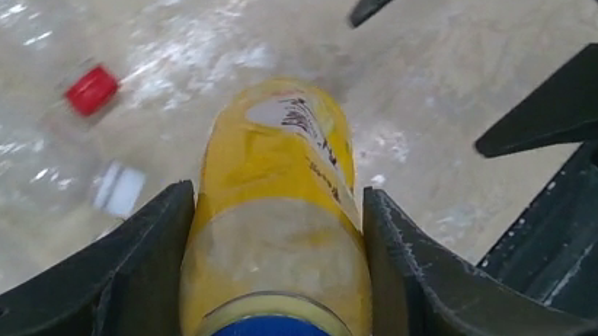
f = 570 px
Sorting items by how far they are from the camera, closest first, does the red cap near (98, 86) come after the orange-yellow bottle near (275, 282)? yes
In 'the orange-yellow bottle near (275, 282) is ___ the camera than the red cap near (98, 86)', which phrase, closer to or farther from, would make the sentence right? closer to
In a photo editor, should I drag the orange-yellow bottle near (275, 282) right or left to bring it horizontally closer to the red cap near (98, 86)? left
